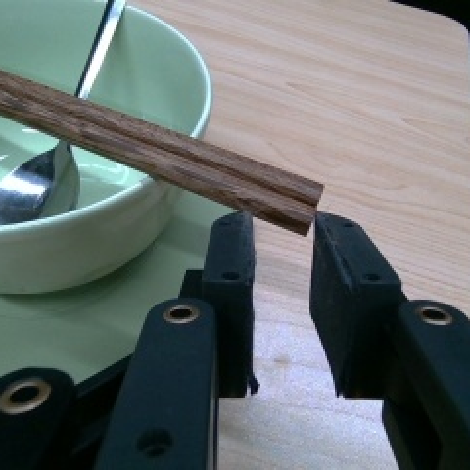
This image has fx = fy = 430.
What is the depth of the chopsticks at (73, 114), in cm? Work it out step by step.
Physical size ≈ 1.1 cm
Endpoints: (64, 139), (80, 99)
Apparent size = √((80 - 64)² + (139 - 99)²) = 43 px
Distance from the camera = focal length · physical size / apparent size = 430 · 1.1 / 43 = 11.0 cm
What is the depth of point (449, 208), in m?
0.218
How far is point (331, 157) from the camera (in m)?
0.231
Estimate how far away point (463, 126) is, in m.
0.264
